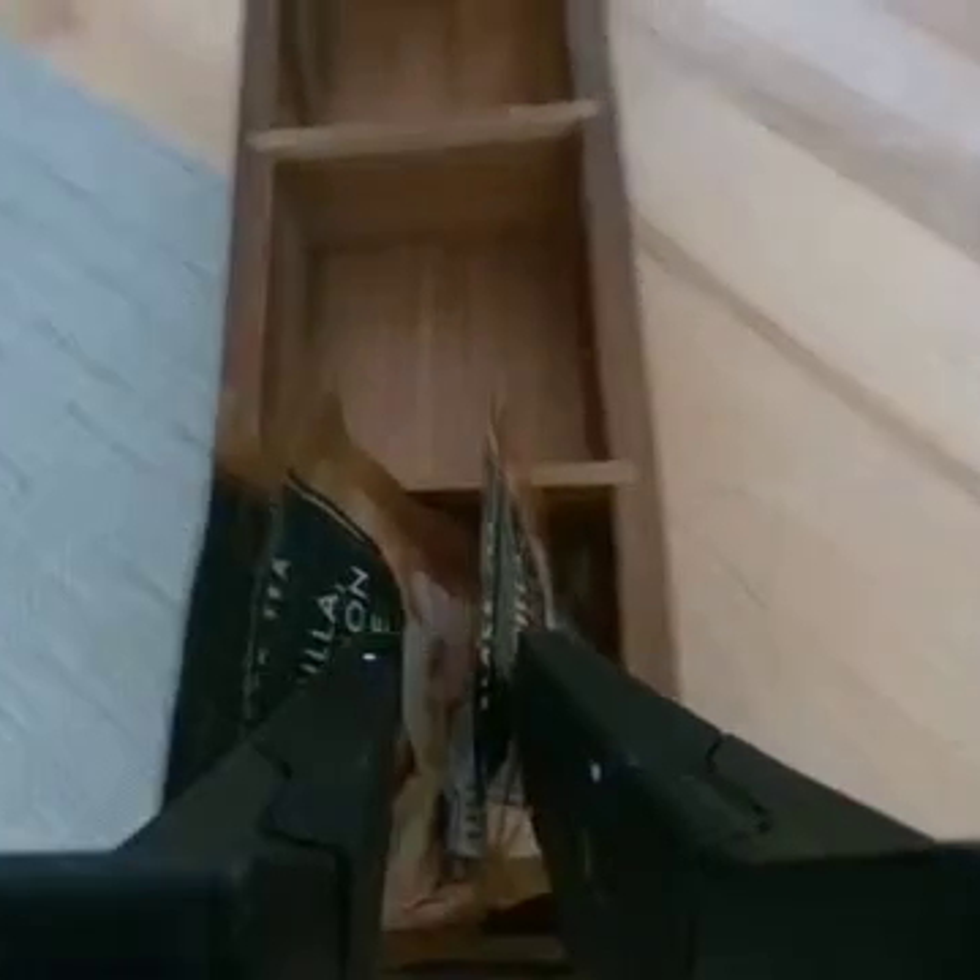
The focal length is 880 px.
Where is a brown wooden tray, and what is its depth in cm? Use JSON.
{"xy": [431, 268], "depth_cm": 21.3}
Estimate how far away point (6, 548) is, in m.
0.215
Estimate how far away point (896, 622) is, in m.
0.178
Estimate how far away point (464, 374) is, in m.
0.206
